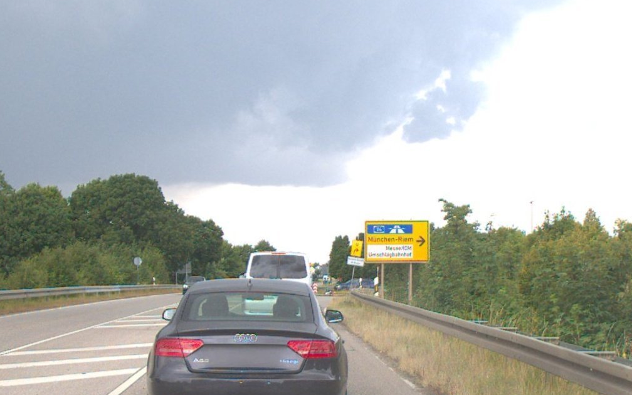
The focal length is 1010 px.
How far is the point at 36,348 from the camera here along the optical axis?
18.7m

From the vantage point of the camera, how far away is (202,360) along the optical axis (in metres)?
8.28

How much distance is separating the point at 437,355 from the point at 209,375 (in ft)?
23.9

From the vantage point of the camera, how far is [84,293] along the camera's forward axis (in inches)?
1962

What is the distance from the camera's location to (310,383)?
8212mm

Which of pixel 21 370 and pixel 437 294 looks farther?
pixel 437 294

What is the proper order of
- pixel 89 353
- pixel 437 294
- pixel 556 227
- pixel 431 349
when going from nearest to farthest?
1. pixel 431 349
2. pixel 89 353
3. pixel 437 294
4. pixel 556 227

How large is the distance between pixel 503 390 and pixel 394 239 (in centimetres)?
2676

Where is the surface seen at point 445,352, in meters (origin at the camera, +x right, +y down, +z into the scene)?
(1.99, 2.26, 15.46)

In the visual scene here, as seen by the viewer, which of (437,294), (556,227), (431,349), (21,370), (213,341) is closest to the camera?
(213,341)

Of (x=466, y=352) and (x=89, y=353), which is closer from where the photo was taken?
(x=466, y=352)

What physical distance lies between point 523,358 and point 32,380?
21.4ft

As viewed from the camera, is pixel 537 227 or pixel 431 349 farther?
pixel 537 227

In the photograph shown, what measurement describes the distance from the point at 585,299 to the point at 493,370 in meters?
4.46

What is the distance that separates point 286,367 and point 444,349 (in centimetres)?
809

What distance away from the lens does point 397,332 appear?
20.7 metres

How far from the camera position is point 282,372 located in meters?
8.36

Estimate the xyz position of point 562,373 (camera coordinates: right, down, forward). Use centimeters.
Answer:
(243, 166, 999)

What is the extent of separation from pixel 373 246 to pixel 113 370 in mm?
23192

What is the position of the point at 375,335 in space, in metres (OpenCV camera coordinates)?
(1.26, 2.77, 21.16)

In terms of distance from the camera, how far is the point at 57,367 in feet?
50.4

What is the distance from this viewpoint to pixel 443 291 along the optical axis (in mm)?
28898

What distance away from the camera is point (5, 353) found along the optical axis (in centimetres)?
1755
